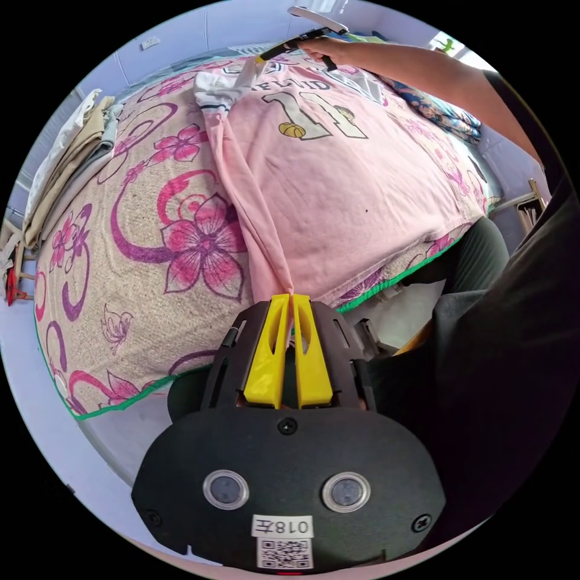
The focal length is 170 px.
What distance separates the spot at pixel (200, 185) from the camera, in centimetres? 20.3 centimetres
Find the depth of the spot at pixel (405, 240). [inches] 9.8 inches
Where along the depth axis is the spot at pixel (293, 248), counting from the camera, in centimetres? 21.6 centimetres
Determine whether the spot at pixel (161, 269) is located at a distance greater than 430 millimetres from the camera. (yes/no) no
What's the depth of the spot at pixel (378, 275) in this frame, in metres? 0.283 metres
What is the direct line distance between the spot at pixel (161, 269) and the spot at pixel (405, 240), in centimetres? 38.8 centimetres
